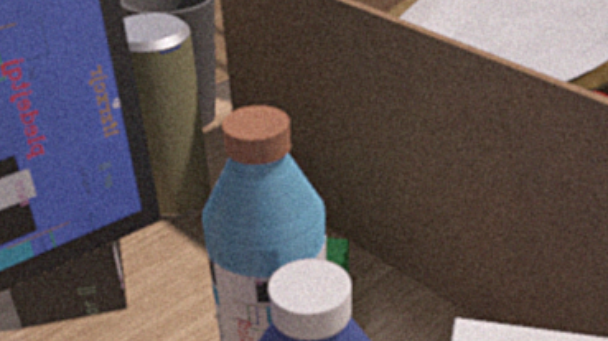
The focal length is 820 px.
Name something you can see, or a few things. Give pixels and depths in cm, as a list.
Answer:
- can (170, 111): 54.5 cm

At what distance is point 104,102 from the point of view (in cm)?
33.9

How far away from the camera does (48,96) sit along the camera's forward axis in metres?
0.322

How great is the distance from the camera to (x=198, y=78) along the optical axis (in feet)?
2.192

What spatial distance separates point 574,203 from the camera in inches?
15.79

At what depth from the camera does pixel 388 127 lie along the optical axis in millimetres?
486

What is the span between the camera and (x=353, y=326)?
1.010 ft
